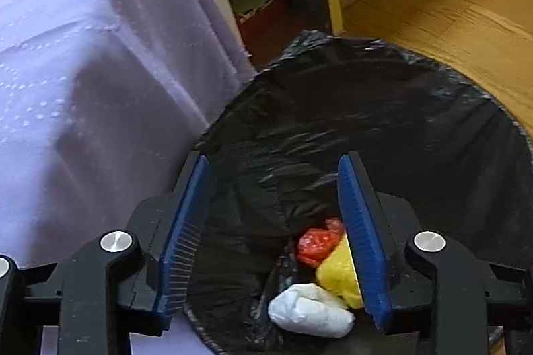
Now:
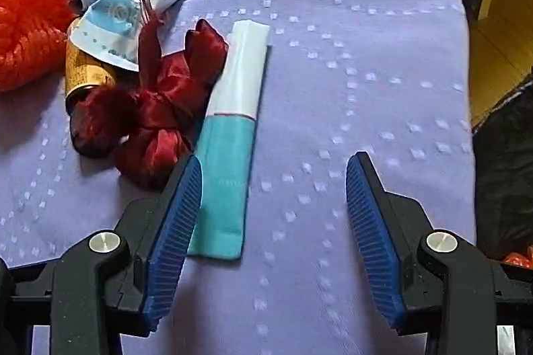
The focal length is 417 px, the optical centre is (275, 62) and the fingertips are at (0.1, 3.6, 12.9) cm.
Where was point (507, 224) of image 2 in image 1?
[291, 203]
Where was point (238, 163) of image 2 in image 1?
out of view
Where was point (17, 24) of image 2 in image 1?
out of view
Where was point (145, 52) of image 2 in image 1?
out of view
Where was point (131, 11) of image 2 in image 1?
out of view
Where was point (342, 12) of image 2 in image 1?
[25, 52]
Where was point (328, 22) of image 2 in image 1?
[16, 61]
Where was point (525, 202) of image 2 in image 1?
[306, 180]
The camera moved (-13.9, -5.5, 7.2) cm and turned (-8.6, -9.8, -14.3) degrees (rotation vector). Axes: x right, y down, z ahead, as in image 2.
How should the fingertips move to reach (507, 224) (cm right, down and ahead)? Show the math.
In image 1: (291, 203)
Lens distortion: too large to triangulate
Depth by eye ≈ 27.9 cm
Right of the camera ≈ 18.7 cm
Down from the camera ≈ 13.1 cm
Offset = (right, down, depth) - fingertips = (18.7, 13.1, 27.9) - (0.1, 3.6, 12.9) = (18.6, 9.5, 15.0) cm
Between the fingers? no
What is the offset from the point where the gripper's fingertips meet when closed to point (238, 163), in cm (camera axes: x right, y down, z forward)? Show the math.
In image 1: out of view, so can't triangulate
Depth by eye ≈ 13.4 cm
Right of the camera = (x - centre x) · depth / focal length = (238 - 275) · 13.4 / 417 = -1.2 cm
Down from the camera = (y - centre y) · depth / focal length = (163 - 62) · 13.4 / 417 = 3.2 cm
Offset = (right, down, depth) - fingertips = (-1.2, 3.2, 13.4) - (0.1, 3.6, 12.9) = (-1.3, -0.4, 0.5) cm
Between the fingers? maybe
